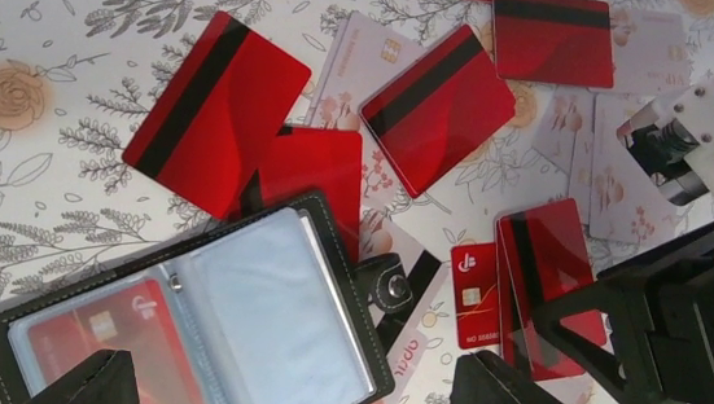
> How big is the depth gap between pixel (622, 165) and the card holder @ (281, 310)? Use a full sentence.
In this image, pixel (622, 165) is behind the card holder @ (281, 310) by roughly 10.6 cm.
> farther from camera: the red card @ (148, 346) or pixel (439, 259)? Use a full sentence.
Given the red card @ (148, 346) and pixel (439, 259), the farther one from the lens is pixel (439, 259).
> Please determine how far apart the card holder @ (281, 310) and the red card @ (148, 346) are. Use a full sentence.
The vector from the card holder @ (281, 310) to the red card @ (148, 346) has a length of 5.9 cm.
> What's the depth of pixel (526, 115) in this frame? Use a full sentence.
Pixel (526, 115) appears at a camera distance of 32.9 cm.
